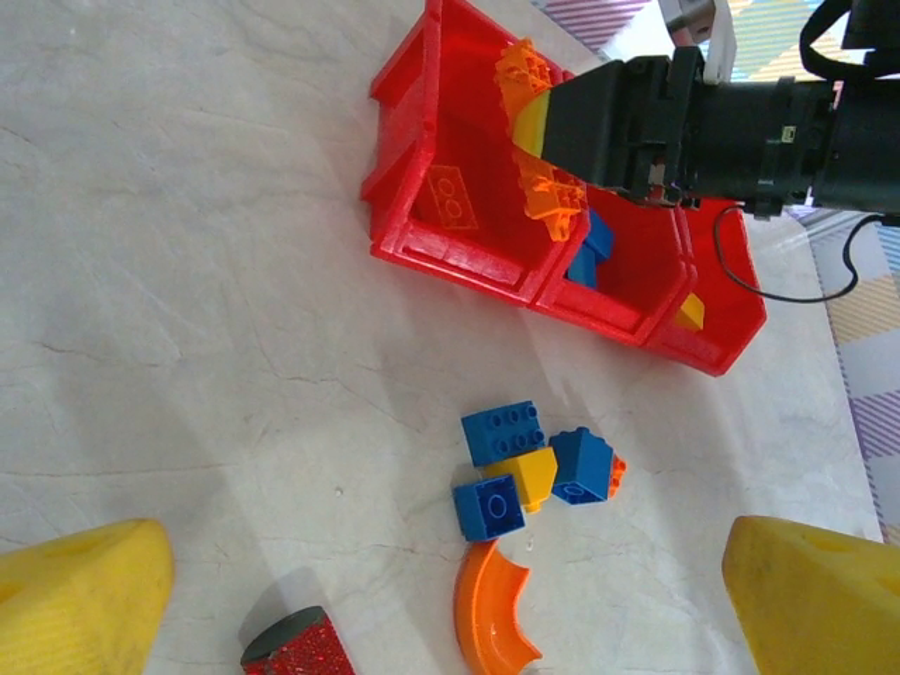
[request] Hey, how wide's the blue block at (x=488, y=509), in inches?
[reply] 1.4 inches
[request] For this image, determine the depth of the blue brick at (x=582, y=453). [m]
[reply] 0.362 meters
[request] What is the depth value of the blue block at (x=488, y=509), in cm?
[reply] 31.5 centimeters
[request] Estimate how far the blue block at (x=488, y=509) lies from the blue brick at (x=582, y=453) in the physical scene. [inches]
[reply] 3.3 inches
